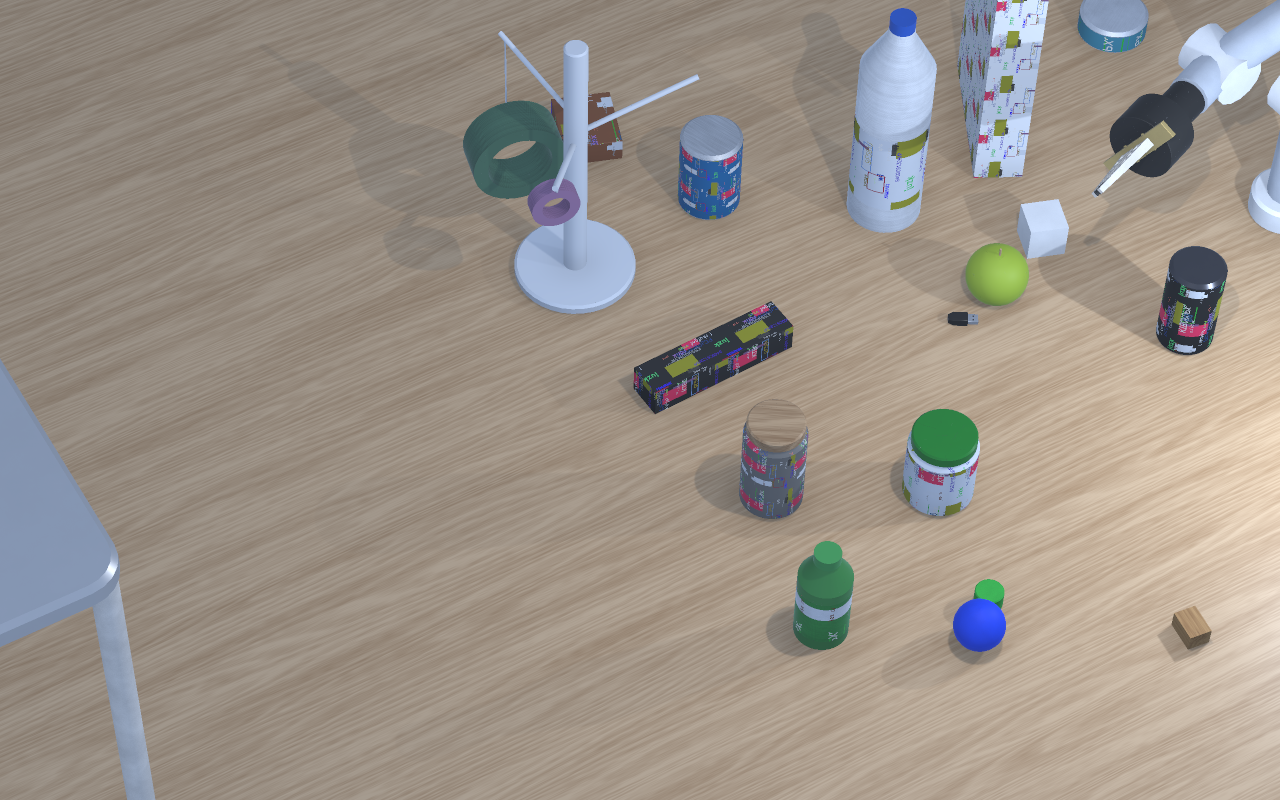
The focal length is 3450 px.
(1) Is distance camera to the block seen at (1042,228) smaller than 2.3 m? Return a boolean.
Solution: False
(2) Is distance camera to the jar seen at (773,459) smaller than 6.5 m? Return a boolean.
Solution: True
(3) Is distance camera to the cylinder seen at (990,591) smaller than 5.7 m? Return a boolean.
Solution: True
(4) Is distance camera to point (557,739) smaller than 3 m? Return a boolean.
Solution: False
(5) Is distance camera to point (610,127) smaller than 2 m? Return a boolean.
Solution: False
